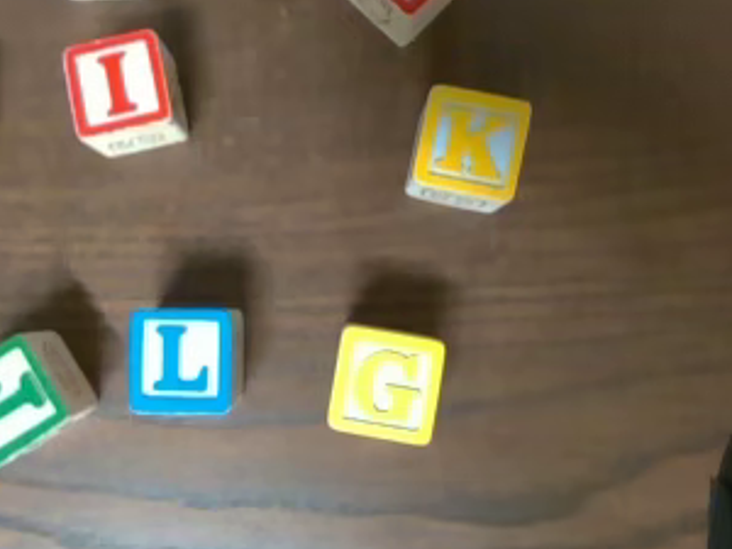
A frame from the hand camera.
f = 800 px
The true width of the yellow cube at pixel (x=389, y=362) is 3.0 cm.
The image puts the yellow cube at pixel (x=389, y=362) at a depth of 22.9 cm.
